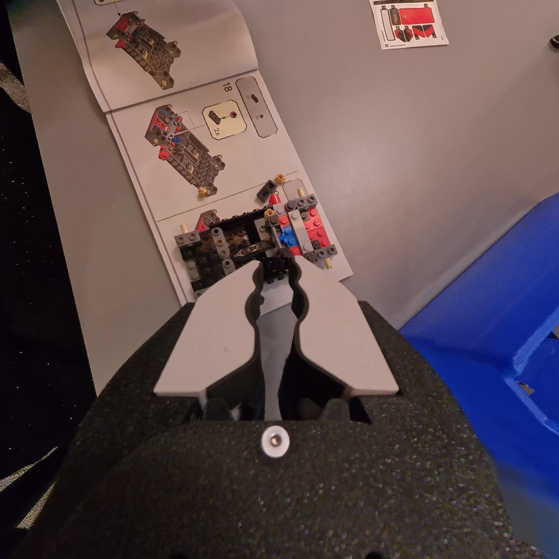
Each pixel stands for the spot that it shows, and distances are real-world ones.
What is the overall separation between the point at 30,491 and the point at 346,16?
2.055ft

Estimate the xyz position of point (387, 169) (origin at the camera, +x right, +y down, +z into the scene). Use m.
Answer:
(0.091, -0.093, 0.198)

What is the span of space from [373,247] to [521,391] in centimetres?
12.3

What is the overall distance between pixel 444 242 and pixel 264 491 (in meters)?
0.218

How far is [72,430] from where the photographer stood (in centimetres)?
26.3

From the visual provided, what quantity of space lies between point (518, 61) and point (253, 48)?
0.252 m

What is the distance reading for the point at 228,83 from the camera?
0.630 ft

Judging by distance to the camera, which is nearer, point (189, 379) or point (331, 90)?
point (189, 379)

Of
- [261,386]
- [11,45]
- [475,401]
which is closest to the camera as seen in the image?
[475,401]

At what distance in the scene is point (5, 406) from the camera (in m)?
0.191

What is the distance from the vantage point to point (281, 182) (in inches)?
7.19

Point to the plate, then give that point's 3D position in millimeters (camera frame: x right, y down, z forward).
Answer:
(267, 190), at (-9, -68, 179)

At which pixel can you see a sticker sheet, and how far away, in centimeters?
(408,22), 21.8 centimeters

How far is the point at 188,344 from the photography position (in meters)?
0.077

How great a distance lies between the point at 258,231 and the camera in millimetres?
171

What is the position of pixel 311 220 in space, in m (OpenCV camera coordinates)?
(0.024, -0.045, 0.176)

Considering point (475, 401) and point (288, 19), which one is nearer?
point (475, 401)

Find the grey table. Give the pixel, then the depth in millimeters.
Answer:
(393, 151), 201 millimeters

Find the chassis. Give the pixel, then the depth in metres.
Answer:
(242, 242), 0.175 metres

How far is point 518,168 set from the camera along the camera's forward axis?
0.687 feet

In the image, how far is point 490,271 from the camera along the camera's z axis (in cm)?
15.2
